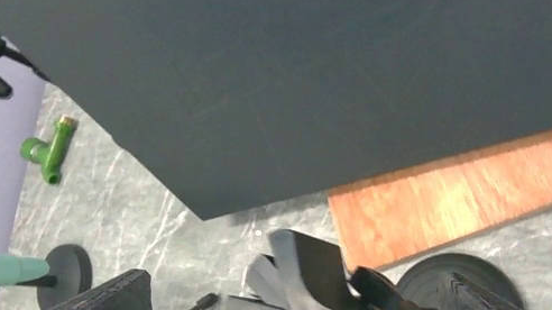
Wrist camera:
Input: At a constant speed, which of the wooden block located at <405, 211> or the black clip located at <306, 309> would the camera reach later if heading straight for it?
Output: the wooden block
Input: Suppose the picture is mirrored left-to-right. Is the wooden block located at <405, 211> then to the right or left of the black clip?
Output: left
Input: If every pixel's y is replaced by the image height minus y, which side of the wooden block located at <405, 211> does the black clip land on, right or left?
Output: left
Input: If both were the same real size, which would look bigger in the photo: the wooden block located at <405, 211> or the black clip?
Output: the black clip
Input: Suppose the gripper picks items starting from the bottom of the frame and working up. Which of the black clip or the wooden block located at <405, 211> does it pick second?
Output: the wooden block
